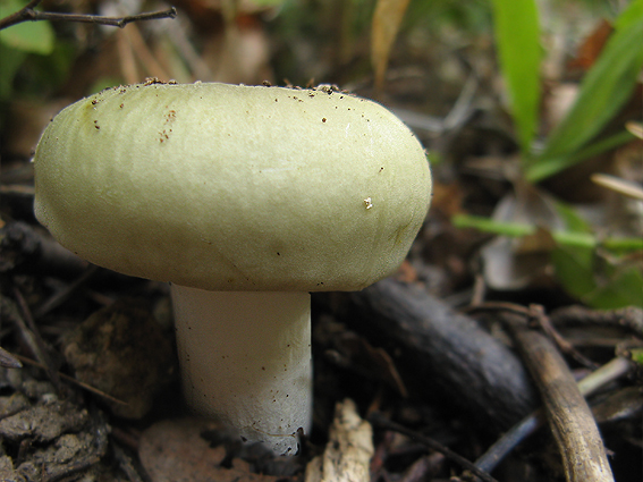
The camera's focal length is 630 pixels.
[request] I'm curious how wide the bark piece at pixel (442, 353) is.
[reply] 1.7 cm.
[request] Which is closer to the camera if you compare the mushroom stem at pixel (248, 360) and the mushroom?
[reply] The mushroom.
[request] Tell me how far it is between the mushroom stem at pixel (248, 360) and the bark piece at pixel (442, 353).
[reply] 4.1 cm.
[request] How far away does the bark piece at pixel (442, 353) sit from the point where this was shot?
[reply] 12.4 cm.
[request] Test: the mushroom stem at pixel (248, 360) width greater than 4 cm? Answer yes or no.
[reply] No.
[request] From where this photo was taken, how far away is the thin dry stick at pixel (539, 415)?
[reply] 10.9 cm.
